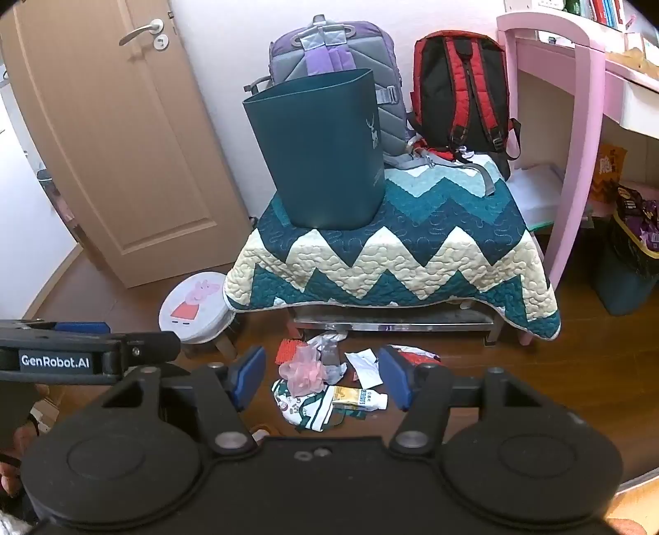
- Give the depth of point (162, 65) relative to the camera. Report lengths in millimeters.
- I'd estimate 693 millimeters.
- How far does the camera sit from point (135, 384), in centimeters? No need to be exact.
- Its depth is about 7 centimeters.
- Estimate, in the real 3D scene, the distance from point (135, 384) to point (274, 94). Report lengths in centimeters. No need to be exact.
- Approximately 67 centimeters.
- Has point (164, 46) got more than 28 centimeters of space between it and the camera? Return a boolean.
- True
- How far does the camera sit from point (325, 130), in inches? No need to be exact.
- Around 18 inches.
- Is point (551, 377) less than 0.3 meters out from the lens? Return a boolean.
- False
